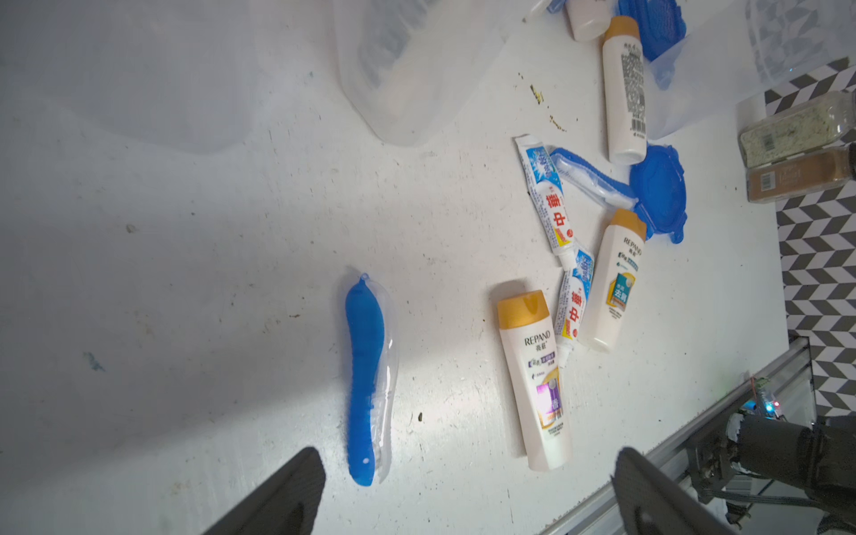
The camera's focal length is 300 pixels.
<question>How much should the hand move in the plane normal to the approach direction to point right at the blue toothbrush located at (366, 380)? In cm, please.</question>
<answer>5.0 centimetres to the left / 3.2 centimetres down</answer>
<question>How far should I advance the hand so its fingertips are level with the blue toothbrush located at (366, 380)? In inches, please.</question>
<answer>Roughly 2.6 inches</answer>
